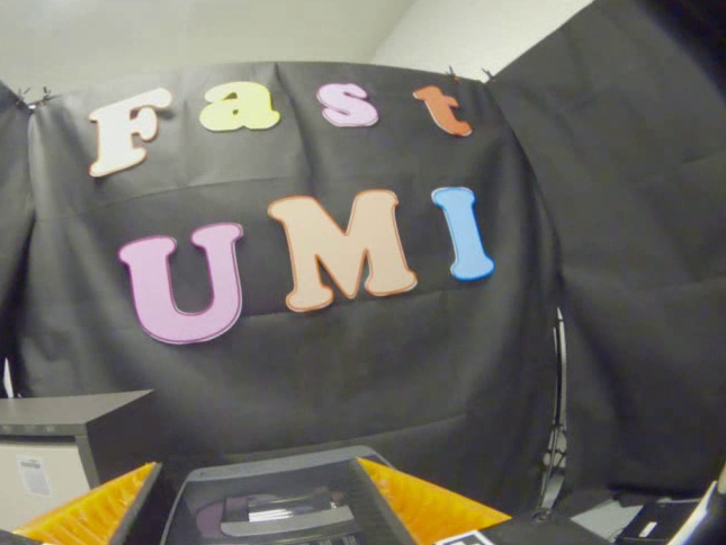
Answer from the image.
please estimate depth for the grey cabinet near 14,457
roughly 0.202 m
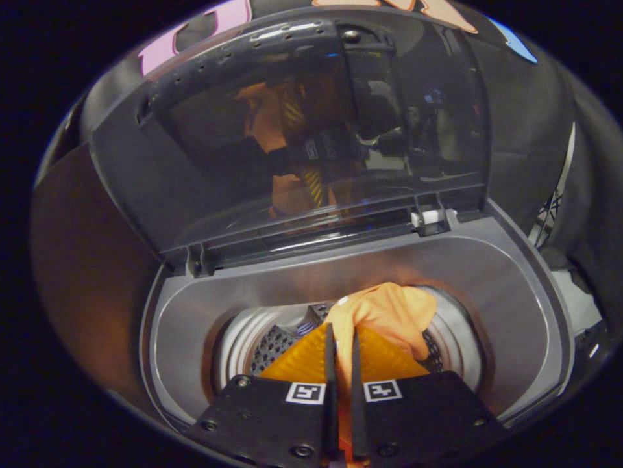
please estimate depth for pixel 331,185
roughly 0.181 m
